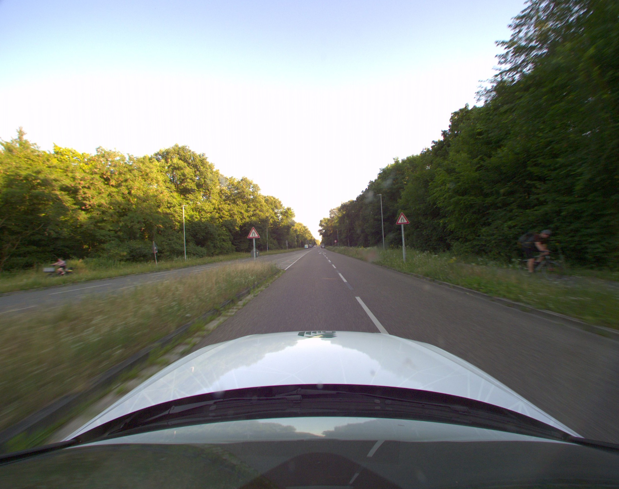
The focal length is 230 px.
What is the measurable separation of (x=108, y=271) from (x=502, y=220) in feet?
92.9

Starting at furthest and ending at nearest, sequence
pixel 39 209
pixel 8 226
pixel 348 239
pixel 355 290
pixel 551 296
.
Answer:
pixel 348 239, pixel 39 209, pixel 8 226, pixel 355 290, pixel 551 296

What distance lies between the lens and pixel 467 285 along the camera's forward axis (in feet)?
24.8

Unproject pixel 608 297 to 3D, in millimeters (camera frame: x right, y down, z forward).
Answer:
(5534, 1003, 4344)

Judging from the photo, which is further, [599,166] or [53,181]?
[53,181]

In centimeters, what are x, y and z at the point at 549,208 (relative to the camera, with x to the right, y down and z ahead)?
(942, -138, 927)

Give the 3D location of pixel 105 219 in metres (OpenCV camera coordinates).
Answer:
(-28.46, -3.24, 31.69)

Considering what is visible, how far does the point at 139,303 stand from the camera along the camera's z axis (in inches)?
180

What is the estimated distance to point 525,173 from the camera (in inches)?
475

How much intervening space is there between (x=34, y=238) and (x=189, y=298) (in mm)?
34028

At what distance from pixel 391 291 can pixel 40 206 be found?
42156 mm

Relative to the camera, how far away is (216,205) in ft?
162

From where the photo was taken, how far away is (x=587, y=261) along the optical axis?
29.8 feet

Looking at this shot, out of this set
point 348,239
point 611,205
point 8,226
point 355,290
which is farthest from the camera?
point 348,239

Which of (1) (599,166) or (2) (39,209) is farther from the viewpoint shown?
(2) (39,209)

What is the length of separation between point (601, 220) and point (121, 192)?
38336 mm

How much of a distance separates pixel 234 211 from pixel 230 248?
26.8ft

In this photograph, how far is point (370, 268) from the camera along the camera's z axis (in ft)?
49.2

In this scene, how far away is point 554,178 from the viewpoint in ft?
32.7

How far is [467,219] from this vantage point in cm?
1409

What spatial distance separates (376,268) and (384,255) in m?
5.19

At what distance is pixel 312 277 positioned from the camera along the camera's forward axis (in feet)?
36.6

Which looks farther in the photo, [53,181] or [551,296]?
[53,181]
